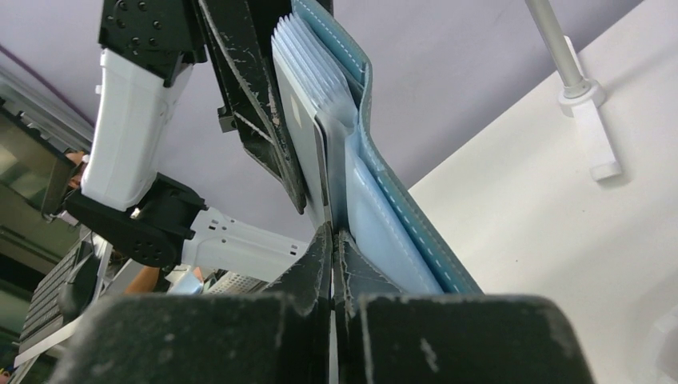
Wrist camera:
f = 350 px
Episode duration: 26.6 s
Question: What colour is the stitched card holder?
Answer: Light blue

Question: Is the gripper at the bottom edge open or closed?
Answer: Closed

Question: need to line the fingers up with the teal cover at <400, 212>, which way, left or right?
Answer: From what I can see, right.

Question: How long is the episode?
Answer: 26.6 seconds

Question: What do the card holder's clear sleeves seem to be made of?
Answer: Plastic

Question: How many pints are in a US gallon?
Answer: There are 8 pints in a US gallon.

